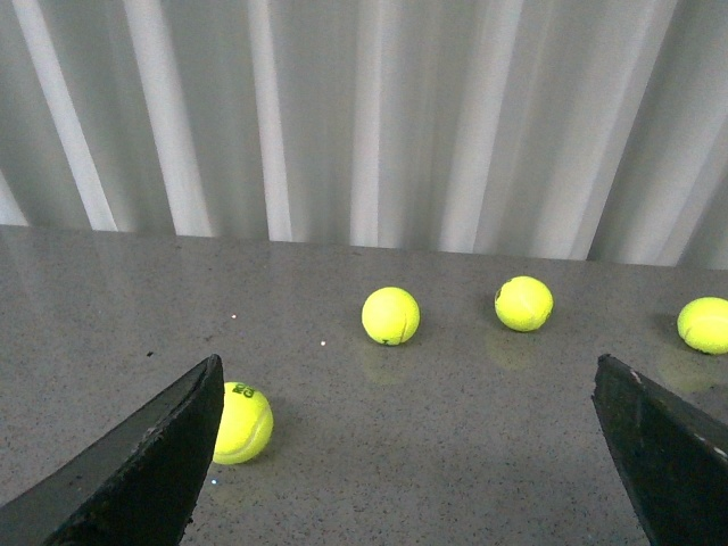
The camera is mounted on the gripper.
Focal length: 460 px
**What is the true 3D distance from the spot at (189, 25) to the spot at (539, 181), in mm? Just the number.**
549

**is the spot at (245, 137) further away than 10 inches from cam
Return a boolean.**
True

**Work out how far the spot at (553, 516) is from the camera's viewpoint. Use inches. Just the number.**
14.4

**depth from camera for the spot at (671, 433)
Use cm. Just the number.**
7.7

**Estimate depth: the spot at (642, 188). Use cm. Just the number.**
70.7

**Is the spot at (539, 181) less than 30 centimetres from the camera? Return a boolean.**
False

